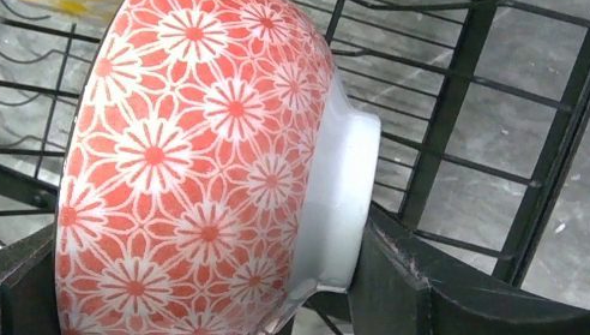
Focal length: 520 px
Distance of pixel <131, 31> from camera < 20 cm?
Yes.
